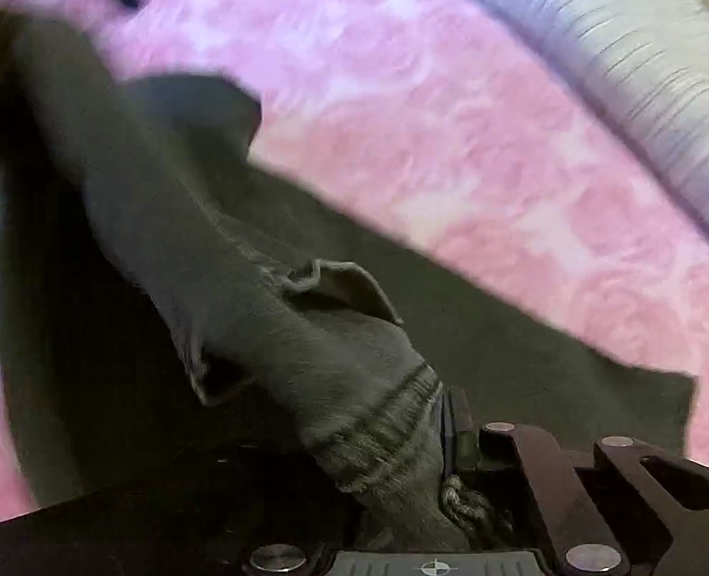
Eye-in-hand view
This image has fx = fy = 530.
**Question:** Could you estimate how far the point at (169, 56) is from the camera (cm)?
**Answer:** 40.3 centimeters

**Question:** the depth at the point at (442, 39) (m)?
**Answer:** 0.524 meters

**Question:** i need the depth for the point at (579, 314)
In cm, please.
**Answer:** 38.3 centimeters

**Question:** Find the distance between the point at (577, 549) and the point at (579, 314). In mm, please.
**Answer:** 356 millimeters

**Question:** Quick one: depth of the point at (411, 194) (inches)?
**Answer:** 15.5 inches

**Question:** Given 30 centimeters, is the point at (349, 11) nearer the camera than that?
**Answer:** no

